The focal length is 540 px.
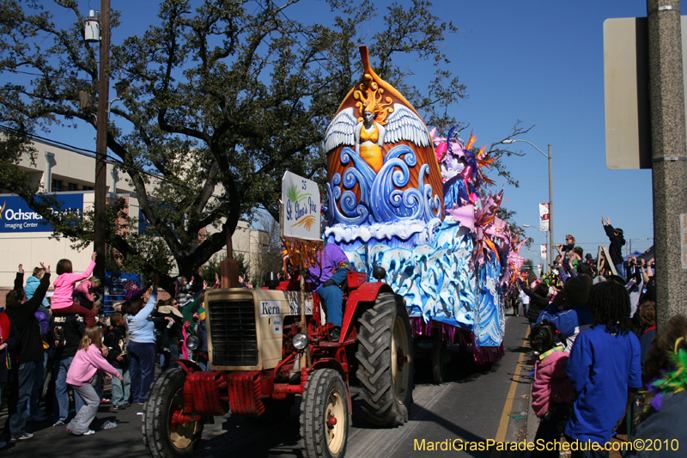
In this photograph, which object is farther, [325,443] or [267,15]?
[267,15]

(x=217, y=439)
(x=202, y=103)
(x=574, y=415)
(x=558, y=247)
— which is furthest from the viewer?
(x=202, y=103)

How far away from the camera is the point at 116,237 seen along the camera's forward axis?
1570cm

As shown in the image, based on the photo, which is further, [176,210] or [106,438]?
[176,210]

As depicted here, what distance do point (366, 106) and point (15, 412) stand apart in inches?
250

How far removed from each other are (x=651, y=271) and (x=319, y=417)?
9787 millimetres

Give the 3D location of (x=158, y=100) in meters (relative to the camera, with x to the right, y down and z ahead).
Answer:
(-5.05, -3.49, 14.72)

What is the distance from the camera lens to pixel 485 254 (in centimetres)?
957

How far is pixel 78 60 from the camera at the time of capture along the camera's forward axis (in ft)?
51.4

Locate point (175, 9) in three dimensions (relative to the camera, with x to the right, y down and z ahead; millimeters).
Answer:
(-4425, -5794, 14219)

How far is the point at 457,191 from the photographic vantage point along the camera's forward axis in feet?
32.9

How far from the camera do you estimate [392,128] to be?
28.3 feet

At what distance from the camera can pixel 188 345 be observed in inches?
210

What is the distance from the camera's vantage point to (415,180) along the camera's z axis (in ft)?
28.4

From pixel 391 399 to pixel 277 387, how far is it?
4.89ft

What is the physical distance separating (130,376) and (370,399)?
4346 millimetres

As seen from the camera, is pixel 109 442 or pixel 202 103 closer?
pixel 109 442

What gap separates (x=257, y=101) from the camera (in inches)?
586

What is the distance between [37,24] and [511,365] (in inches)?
608

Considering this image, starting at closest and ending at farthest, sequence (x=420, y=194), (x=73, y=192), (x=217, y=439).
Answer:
(x=217, y=439) → (x=420, y=194) → (x=73, y=192)

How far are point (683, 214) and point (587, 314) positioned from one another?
2.78m

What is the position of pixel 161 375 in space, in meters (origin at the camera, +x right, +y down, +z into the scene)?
(-1.66, 1.34, 4.93)

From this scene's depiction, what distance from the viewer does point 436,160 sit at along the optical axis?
9.40 metres
